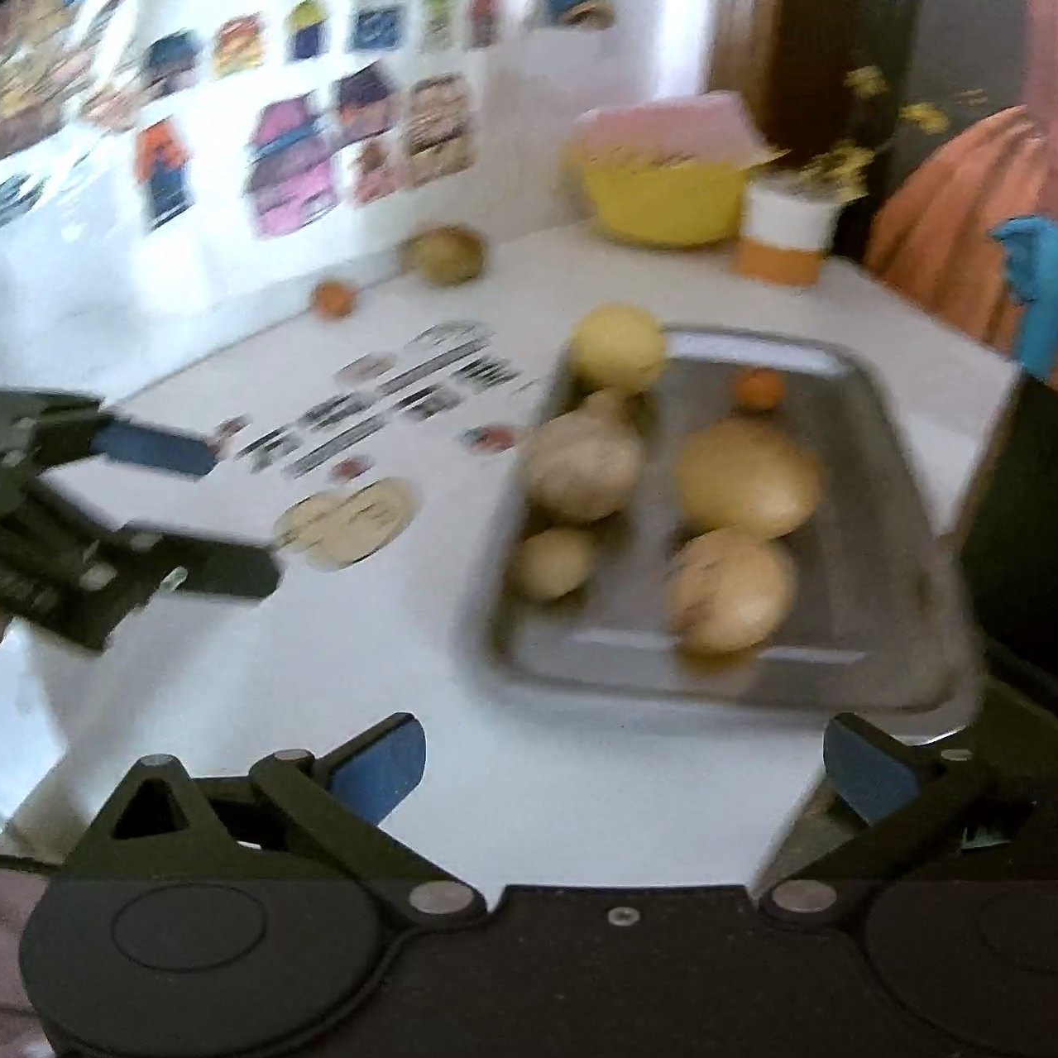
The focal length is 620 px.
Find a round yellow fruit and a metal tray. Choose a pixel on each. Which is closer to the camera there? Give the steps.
Round yellow fruit: at (619, 345), depth ≈ 33.0 cm
Metal tray: at (876, 636), depth ≈ 24.2 cm
Compare the depths: 24.2 < 33.0
Closer to the camera: metal tray
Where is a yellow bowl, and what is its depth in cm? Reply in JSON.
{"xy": [688, 203], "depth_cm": 49.0}
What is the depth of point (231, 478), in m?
0.29
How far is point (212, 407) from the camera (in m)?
0.34
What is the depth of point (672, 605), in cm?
22.9
